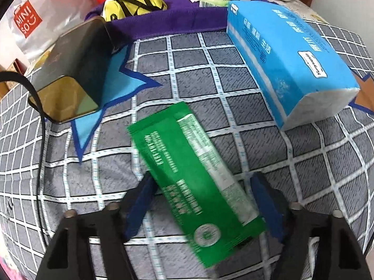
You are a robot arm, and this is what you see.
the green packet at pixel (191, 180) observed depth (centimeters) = 11.2
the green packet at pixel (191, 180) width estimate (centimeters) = 5.0
